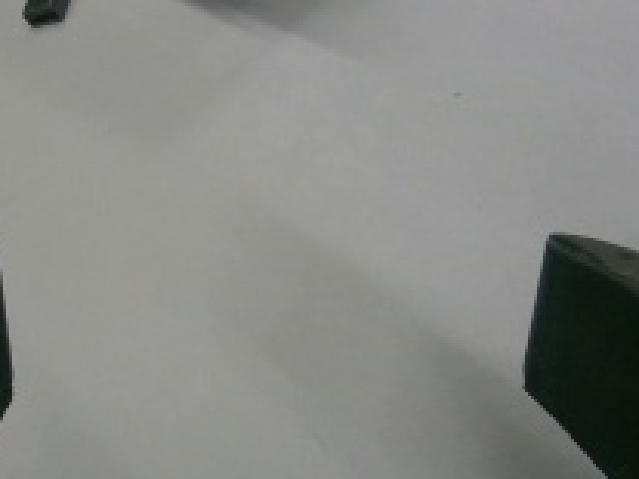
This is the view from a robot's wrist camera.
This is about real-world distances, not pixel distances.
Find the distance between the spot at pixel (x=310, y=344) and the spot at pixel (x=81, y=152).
9.9 centimetres
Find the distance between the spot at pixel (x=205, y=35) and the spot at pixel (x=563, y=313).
14.7 centimetres
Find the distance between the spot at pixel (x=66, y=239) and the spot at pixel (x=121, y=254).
2.1 centimetres
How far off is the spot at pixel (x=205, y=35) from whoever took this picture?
20.6 centimetres
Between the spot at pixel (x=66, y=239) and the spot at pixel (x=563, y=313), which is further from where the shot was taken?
the spot at pixel (x=66, y=239)
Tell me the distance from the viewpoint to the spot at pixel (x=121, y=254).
17.3 centimetres
